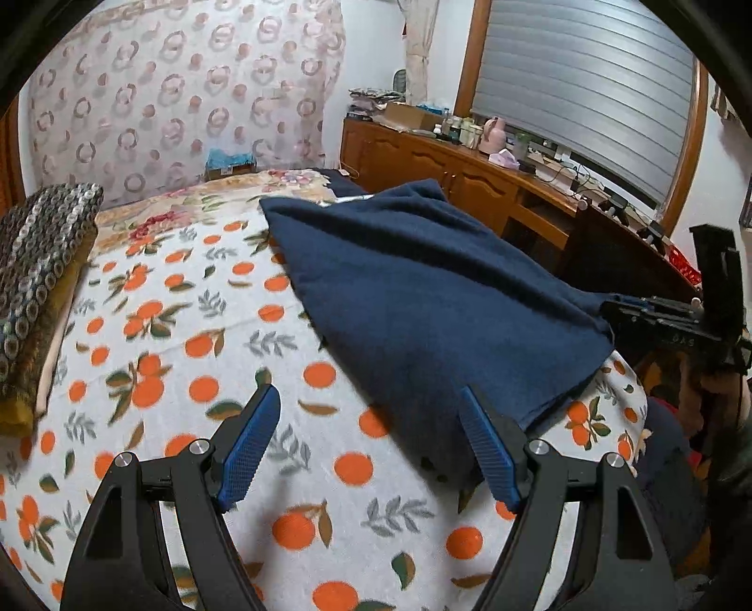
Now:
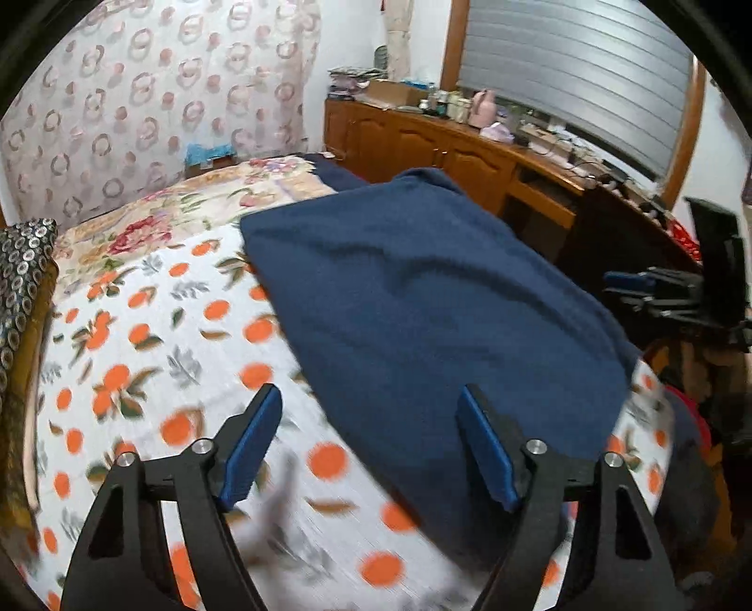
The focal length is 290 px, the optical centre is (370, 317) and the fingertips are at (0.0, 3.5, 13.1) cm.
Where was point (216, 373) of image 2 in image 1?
[240, 309]
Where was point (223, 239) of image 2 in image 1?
[250, 221]
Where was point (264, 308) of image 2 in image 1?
[284, 270]
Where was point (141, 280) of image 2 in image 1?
[177, 245]
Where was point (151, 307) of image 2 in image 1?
[186, 263]
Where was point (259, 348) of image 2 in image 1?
[278, 296]
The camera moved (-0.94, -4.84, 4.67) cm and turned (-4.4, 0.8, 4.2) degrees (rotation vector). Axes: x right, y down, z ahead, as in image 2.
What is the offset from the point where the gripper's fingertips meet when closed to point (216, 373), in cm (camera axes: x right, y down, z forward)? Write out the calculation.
Match in image 1: (240, 309)
Lens distortion: too large to triangulate
Depth ~ 15.7 cm
Right of the camera ~ -9.4 cm
Down from the camera ~ 3.5 cm
Offset = (right, down, depth) - fingertips = (-9.4, 3.5, 15.7) - (0.0, 3.5, 13.1) = (-9.4, 0.0, 2.6) cm
If I closed now, would that point be between the fingertips? no
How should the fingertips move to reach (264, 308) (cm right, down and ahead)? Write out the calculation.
Match in image 1: (284, 270)
Lens distortion: small
Without the rotation = (284, 270) rotated by (4.4, -0.8, -4.2) degrees = (274, 253)
Disparity in y = 253 - 308 = -55 px
Pixels from centre = 253 - 317 = -64 px
Depth = (focal length * move down - pixels from centre * move ahead) / disparity = (290 * (-4.84) - (-64) * 4.67) / (-55) = (-1403.6 - (-298.88)) / (-55) = -1104.72 / (-55) = 20.1 cm
Right of the camera ~ -7.7 cm
Down from the camera ~ -0.7 cm
Offset = (right, down, depth) - fingertips = (-7.7, -0.7, 20.1) - (0.0, 3.5, 13.1) = (-7.7, -4.2, 7.0) cm
If I closed now, would that point be between the fingertips? no
